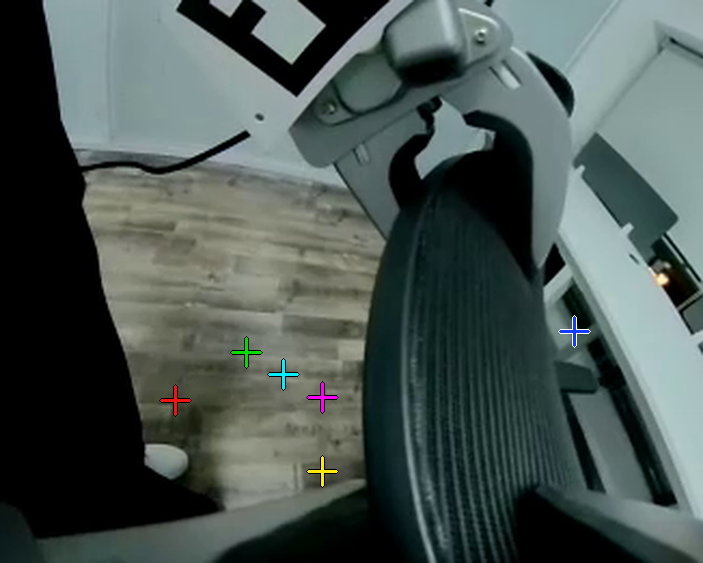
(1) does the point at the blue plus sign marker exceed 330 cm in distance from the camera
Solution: No
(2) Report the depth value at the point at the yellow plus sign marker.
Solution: Estimated at 104 cm.
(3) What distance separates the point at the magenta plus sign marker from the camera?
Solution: Approximately 122 cm.
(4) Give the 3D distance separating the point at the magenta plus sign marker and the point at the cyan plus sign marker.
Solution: Approximately 17 cm.
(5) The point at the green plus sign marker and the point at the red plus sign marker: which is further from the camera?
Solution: The point at the green plus sign marker is deeper.
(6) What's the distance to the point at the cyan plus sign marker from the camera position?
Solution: Approximately 125 cm.
